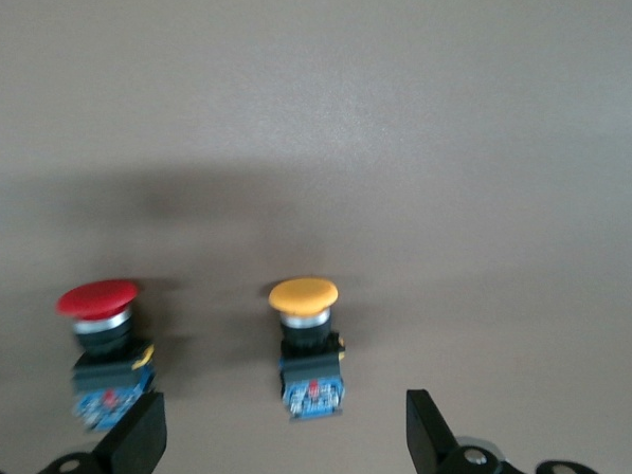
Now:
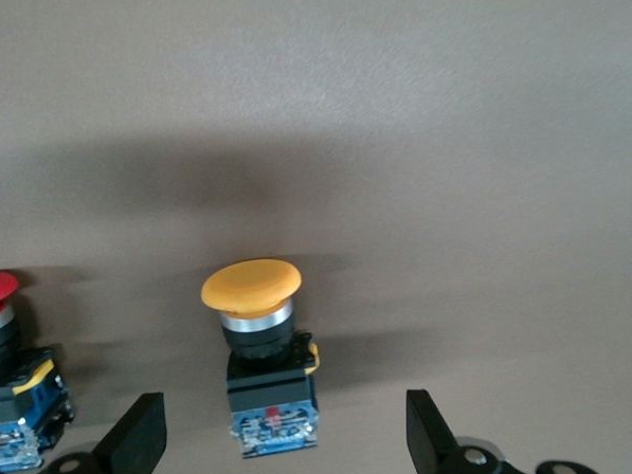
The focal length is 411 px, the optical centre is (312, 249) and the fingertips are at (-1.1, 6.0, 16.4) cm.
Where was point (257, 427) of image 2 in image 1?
[302, 397]
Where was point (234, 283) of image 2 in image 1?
[291, 292]
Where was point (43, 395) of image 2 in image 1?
[145, 372]
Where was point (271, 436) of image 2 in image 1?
[311, 405]
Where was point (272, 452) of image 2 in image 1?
[310, 418]
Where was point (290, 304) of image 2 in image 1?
[329, 309]
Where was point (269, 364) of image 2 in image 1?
[313, 351]
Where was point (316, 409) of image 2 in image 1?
[342, 385]
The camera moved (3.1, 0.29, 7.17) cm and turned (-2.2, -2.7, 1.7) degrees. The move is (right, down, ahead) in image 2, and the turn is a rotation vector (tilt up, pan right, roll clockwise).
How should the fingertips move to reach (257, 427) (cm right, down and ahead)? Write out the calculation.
Same point in image 1: (302, 397)
Lens distortion: small
With the camera's turn undone = (302, 397) rotated by (2.2, 2.7, -1.7) degrees = (325, 379)
Disparity in x = 325 − 257 = 68 px
Pixels from centre = 325 − 312 = 13 px
Depth = (focal length × move right − pixels from centre × move ahead) / disparity = (411 × 3.1 − 13 × 7.17) / 68 = (1274.1 − 93.21) / 68 = 1180.89 / 68 = 17.4 cm
Right of the camera = (x − centre x) × depth / focal length = (257 − 312) × 17.4 / 411 = -2.3 cm
Down from the camera = (y − centre y) × depth / focal length = (427 − 249) × 17.4 / 411 = 7.5 cm
From the fingertips = (right, down, depth) − fingertips = (-2.3, 7.5, 17.4) − (-1.1, 6.0, 16.4) = (-1.2, 1.5, 1.0) cm
Between the fingers? maybe
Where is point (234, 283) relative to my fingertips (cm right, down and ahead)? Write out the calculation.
Same point in image 1: (291, 292)
Lens distortion: small
With the camera's turn undone = (291, 292) rotated by (2.2, 2.7, -1.7) degrees = (311, 276)
Disparity in x = 311 − 234 = 77 px
Pixels from centre = 311 − 312 = -1 px
Depth = (focal length × move right − pixels from centre × move ahead) / disparity = (411 × 3.1 − (-1) × 7.17) / 77 = (1274.1 − (-7.17)) / 77 = 1281.27 / 77 = 16.6 cm
Right of the camera = (x − centre x) × depth / focal length = (234 − 312) × 16.6 / 411 = -3.2 cm
Down from the camera = (y − centre y) × depth / focal length = (283 − 249) × 16.6 / 411 = 1.4 cm
From the fingertips = (right, down, depth) − fingertips = (-3.2, 1.4, 16.6) − (-1.1, 6.0, 16.4) = (-2.1, -4.6, 0.2) cm
Between the fingers? no
